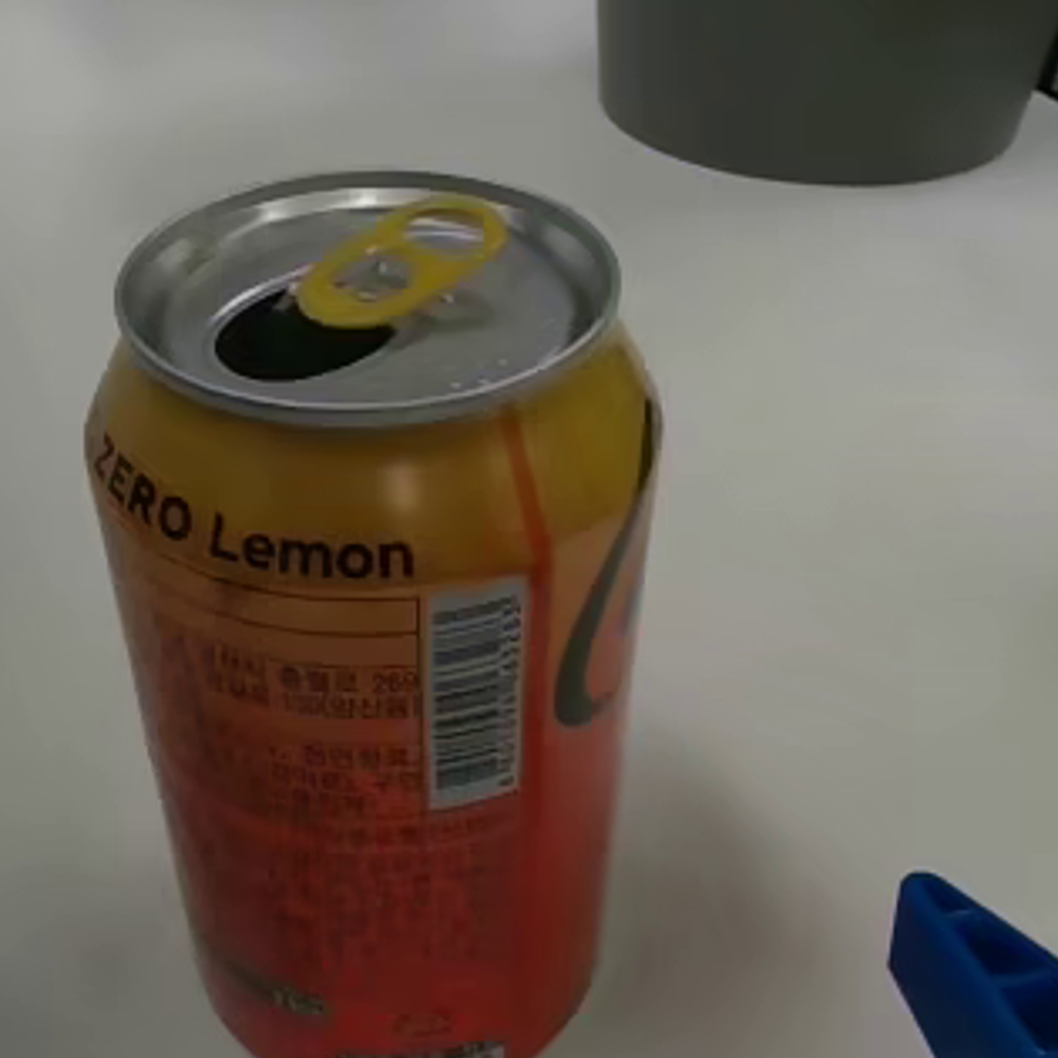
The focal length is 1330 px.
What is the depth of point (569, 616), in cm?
14.0
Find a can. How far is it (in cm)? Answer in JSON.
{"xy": [377, 535], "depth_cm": 12.7}
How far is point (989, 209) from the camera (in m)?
0.436
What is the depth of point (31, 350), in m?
0.372
